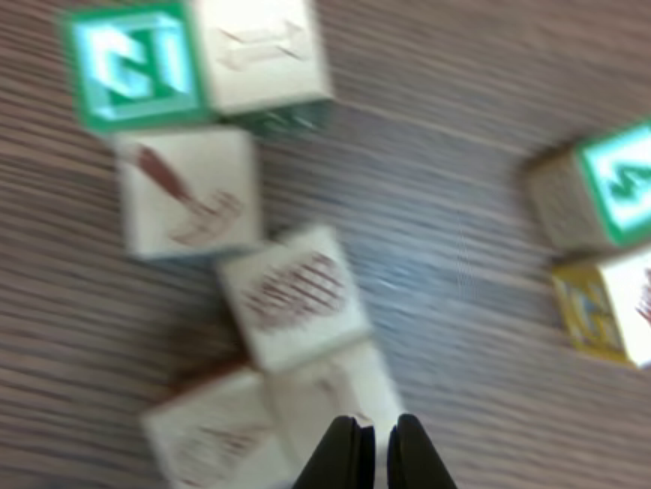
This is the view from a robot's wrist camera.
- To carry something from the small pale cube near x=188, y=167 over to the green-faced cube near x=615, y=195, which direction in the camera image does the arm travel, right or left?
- Right
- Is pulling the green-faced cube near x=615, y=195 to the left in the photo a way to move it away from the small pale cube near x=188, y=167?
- No
